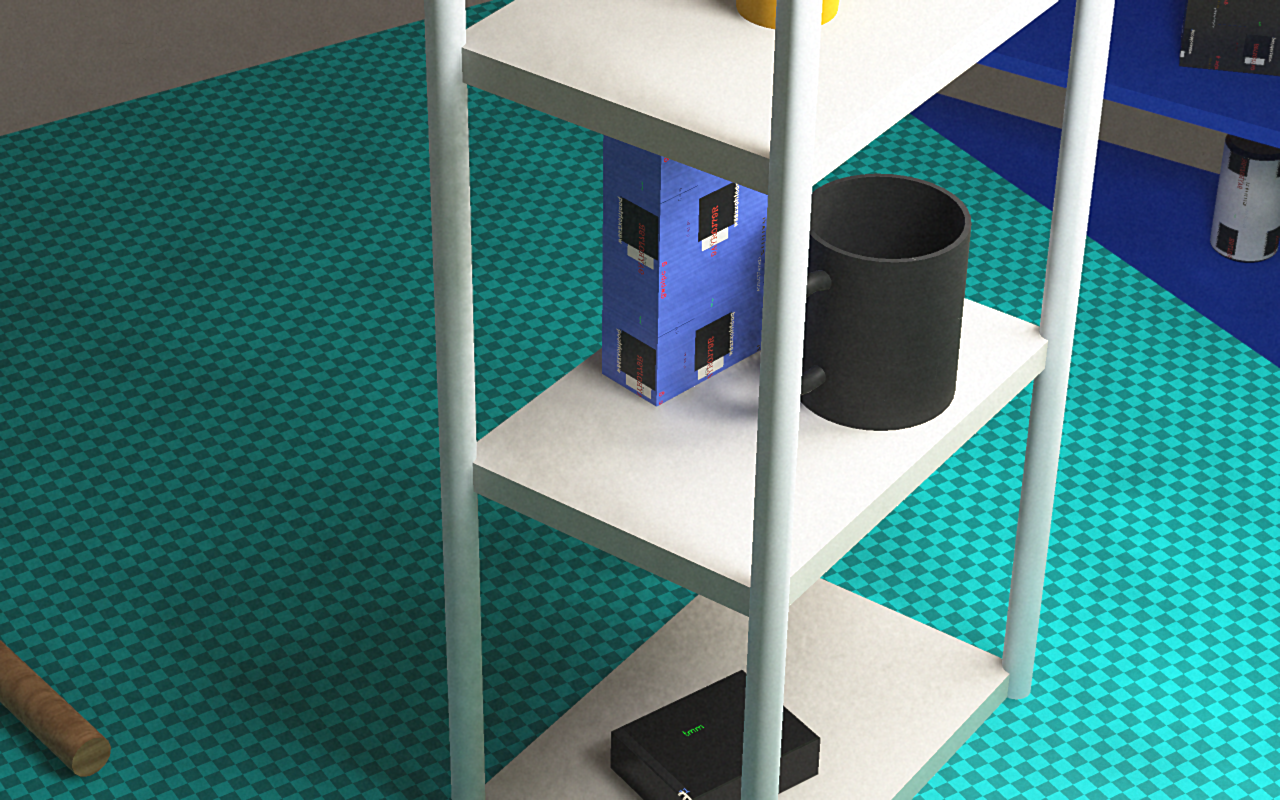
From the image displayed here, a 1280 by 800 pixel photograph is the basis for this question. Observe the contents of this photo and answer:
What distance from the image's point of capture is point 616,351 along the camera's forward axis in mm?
1421

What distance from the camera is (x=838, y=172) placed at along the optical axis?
209.3 cm

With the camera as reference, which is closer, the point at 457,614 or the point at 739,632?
the point at 457,614

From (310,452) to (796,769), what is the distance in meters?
0.440

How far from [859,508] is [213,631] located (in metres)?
0.472

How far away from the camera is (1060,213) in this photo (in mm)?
1426

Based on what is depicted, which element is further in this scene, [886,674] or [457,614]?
[886,674]

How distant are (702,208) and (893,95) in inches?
6.94

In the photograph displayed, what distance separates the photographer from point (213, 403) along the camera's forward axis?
1.839 meters

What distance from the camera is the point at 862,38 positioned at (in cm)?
125.7

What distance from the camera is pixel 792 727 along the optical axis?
59.79 inches

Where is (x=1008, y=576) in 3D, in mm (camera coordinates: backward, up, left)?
(-1701, -107, -222)

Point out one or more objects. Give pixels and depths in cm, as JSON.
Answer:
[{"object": "mug", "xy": [883, 307], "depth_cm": 136.0}]

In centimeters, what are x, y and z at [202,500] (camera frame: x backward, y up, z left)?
(-175.3, -6.3, 27.2)

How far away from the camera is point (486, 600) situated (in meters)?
1.676

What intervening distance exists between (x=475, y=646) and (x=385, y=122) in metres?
0.790

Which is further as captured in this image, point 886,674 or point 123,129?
point 123,129

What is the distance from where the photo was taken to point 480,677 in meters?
1.457
